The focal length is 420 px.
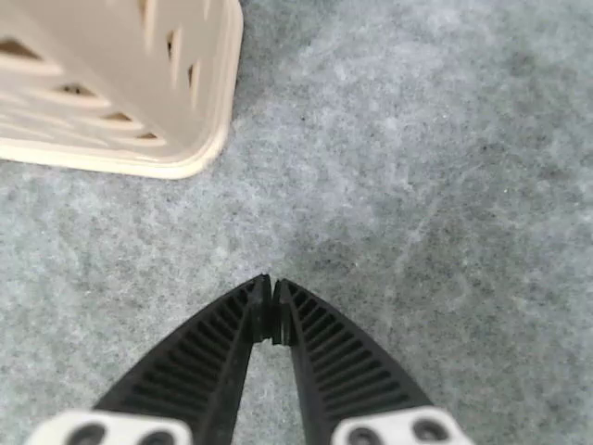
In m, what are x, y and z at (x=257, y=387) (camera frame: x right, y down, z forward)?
(-0.015, 0.053, 0.134)

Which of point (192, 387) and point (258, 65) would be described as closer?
point (192, 387)

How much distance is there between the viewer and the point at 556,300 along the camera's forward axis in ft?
0.436

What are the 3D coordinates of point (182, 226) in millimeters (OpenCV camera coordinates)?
(-41, 1, 141)

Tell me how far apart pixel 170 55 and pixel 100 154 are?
60 millimetres

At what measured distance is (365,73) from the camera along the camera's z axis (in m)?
0.142

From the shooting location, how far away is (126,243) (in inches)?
5.54

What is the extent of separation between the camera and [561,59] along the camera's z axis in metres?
0.139

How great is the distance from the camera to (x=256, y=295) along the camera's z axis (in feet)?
0.376

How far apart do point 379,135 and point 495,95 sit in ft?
0.132

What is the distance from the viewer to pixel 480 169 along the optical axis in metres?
0.138

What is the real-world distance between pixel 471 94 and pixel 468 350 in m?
0.084

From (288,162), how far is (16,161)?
0.094 meters

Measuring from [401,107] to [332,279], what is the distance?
0.204 ft

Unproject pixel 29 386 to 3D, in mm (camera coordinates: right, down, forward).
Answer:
(-91, 54, 138)

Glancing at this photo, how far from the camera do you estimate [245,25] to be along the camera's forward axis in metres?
0.146

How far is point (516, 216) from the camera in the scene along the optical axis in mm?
136

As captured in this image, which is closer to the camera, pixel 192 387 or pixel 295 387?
pixel 192 387

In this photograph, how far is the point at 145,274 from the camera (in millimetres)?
140
